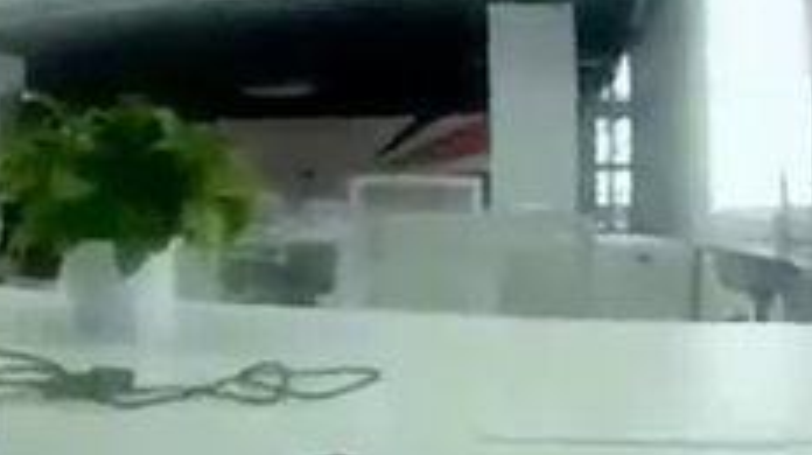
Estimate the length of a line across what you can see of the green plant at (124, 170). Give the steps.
Physical size ≈ 21.5 cm
Edge pixels: (124, 99), (124, 271)
Size in the image = 271 - 99 = 172 px
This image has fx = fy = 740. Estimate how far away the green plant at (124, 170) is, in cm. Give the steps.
Depth = focal length * physical size / size in the image = 740 * 21.5 / 172 = 92.5 cm
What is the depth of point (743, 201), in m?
3.164
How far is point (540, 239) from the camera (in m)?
1.456
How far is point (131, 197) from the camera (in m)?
0.872
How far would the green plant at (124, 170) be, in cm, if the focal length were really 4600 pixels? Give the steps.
Depth = focal length * physical size / size in the image = 4600 * 21.5 / 172 = 575.0 cm
